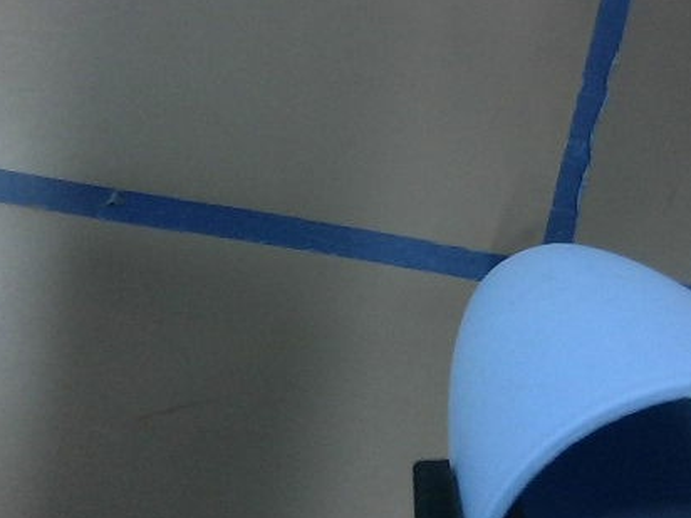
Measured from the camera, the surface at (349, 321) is 24.3 cm away.
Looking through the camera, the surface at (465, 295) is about 24.3 cm away.
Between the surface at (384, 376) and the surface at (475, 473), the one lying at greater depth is the surface at (384, 376).
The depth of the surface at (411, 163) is 23.4 cm.
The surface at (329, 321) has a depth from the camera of 24.3 cm.
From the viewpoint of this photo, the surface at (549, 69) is 23.0 cm away.
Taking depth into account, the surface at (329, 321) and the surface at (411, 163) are 5.5 cm apart.
